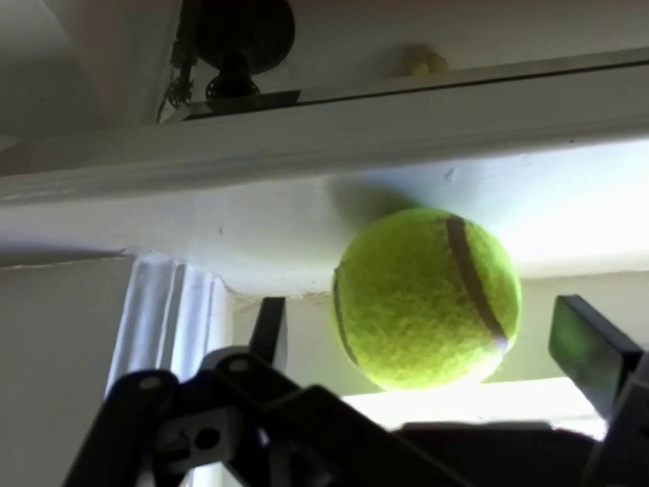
Q1. narrower than 1 inch, the tennis ball? Answer yes or no.
A1. No.

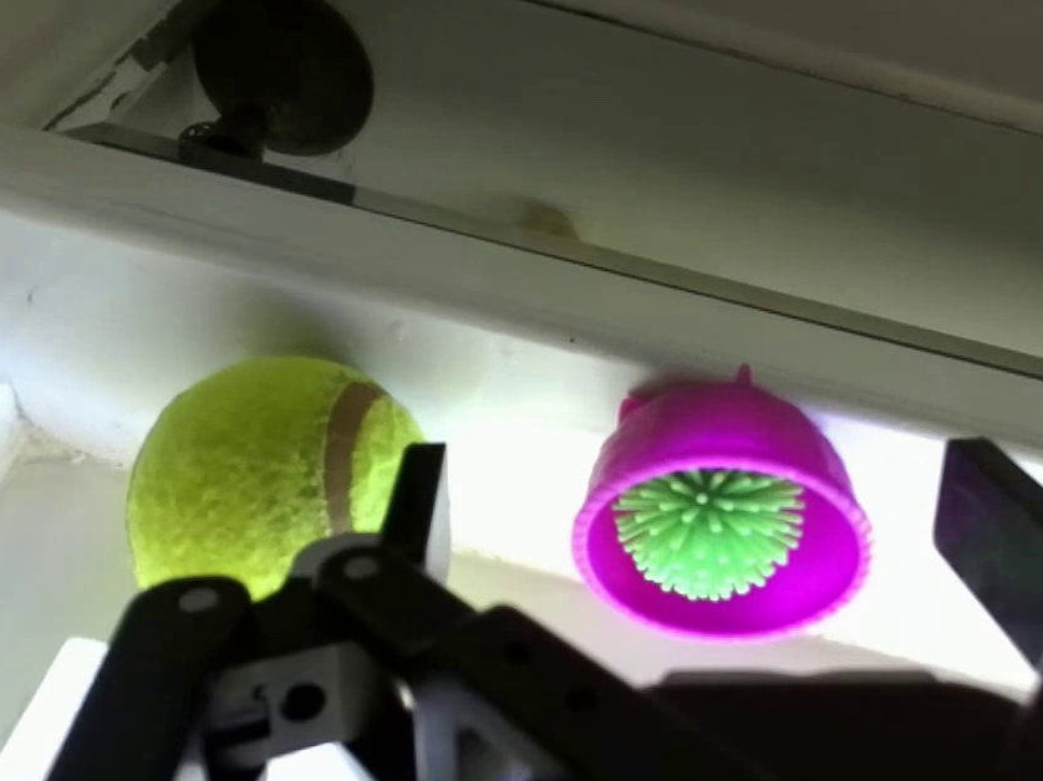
Q2. narrower than 3 inches, the pink bowl? Answer yes or no.
A2. Yes.

